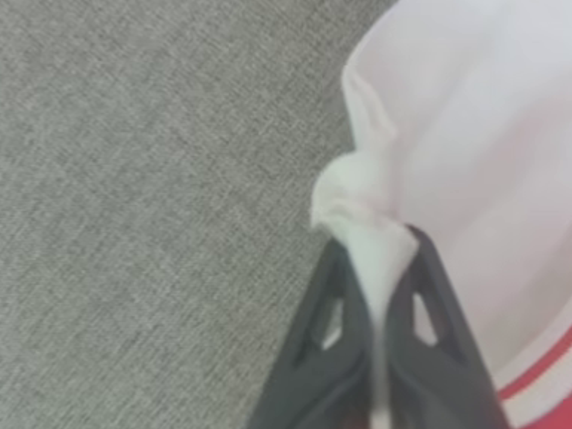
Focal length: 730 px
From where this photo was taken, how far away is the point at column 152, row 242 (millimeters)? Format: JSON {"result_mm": 195}
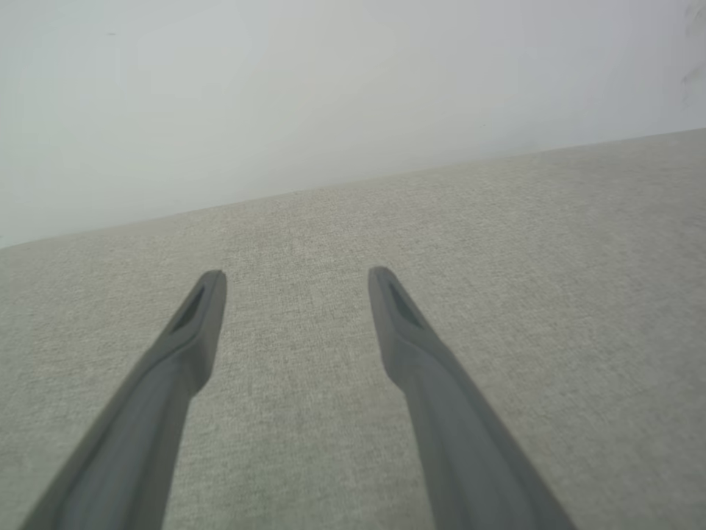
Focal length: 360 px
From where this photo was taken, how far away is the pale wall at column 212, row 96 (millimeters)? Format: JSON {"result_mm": 448}
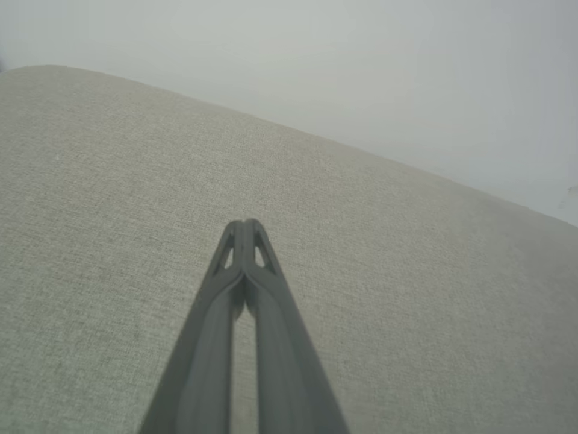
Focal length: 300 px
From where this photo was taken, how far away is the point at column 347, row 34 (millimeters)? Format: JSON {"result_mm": 552}
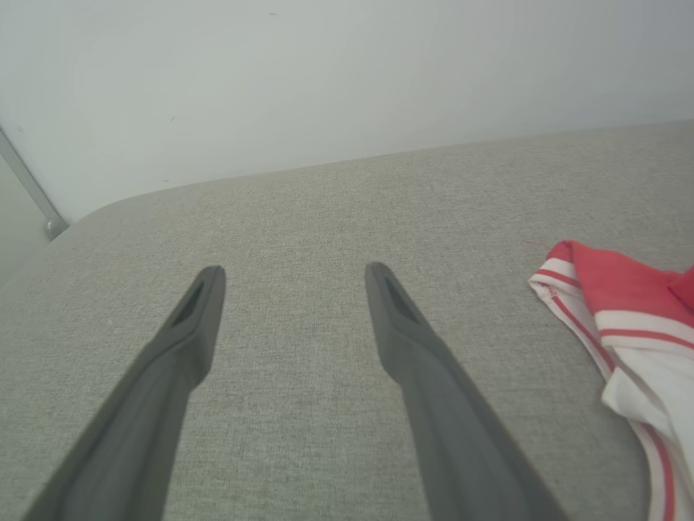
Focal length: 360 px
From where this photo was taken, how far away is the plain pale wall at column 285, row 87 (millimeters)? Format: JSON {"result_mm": 552}
